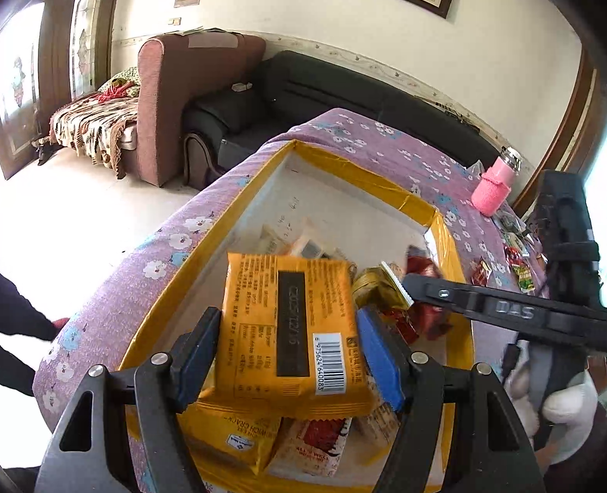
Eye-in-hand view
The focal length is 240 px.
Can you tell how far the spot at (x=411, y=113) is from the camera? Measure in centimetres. That's 123.2 centimetres.
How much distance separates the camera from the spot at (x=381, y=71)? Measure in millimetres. 1258 millimetres.
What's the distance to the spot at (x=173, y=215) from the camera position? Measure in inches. Close to 8.0 inches.
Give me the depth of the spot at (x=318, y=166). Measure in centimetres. That's 28.6 centimetres.
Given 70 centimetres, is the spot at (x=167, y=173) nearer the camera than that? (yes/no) no
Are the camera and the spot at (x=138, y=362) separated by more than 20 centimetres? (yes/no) no
